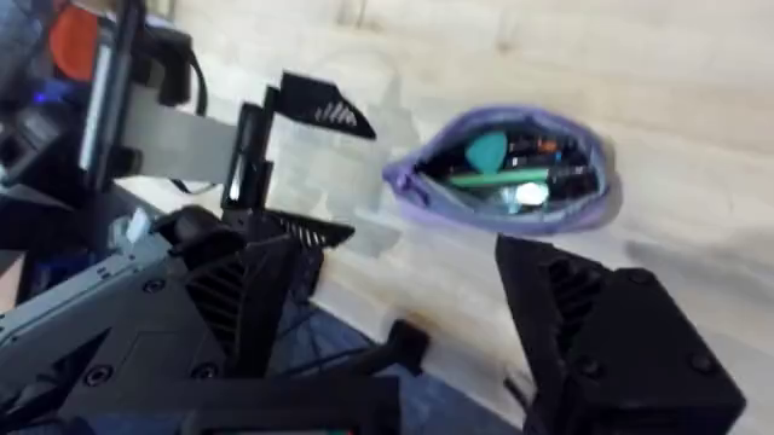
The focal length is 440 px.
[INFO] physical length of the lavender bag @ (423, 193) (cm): 19.7
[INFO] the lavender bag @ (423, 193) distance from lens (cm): 43.9
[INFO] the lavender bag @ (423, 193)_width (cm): 10.4
